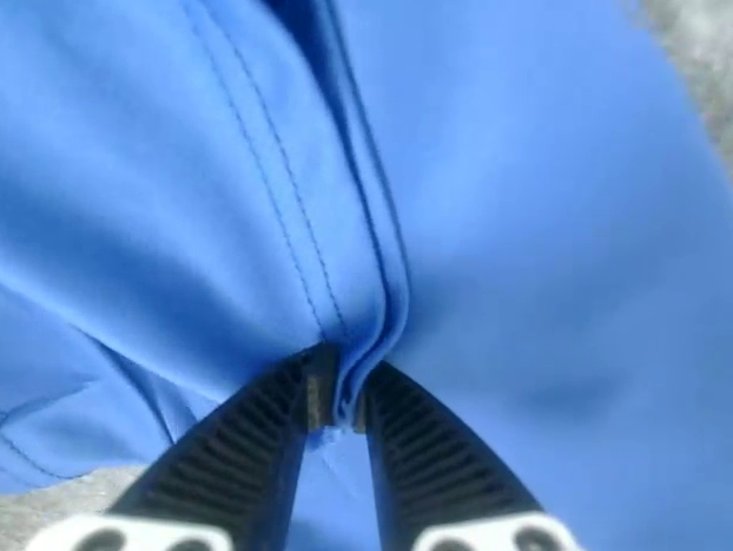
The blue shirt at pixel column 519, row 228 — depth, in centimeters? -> Somewhere near 11.6 cm.
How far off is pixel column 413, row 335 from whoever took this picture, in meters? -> The depth is 0.131 m.
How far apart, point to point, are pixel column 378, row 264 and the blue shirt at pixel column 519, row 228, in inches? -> approx 1.3 in
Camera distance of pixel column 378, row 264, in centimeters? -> 11.9 cm or so.
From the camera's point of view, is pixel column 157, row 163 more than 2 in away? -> Yes.
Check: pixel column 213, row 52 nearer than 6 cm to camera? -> No.
